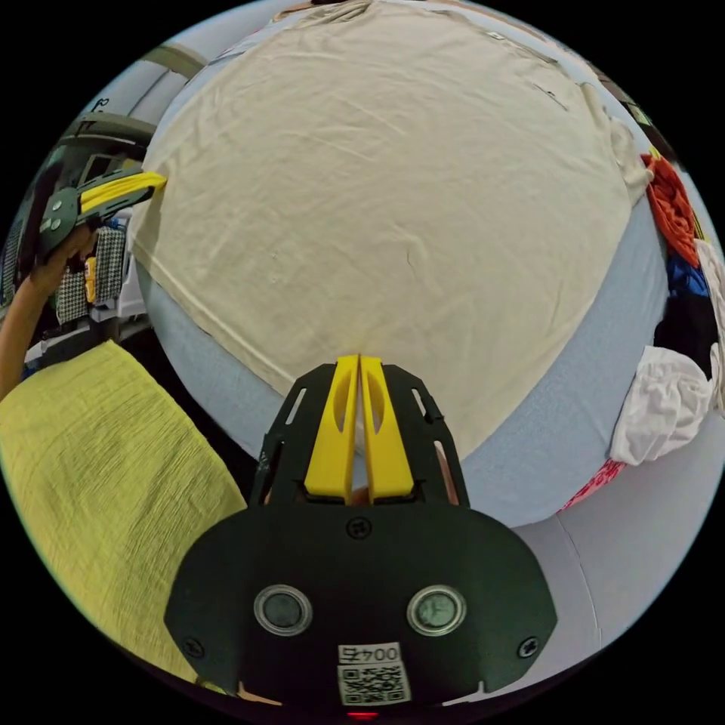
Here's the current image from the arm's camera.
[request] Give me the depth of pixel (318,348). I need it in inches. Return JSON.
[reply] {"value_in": 8.6}
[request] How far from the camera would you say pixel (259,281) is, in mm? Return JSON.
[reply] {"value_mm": 198}
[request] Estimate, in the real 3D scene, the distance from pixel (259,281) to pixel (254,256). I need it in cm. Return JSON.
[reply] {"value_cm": 2.9}
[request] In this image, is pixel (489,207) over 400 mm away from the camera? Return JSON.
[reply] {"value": false}
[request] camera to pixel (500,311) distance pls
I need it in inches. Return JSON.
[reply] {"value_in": 7.3}
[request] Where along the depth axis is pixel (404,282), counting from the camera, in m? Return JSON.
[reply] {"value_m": 0.186}
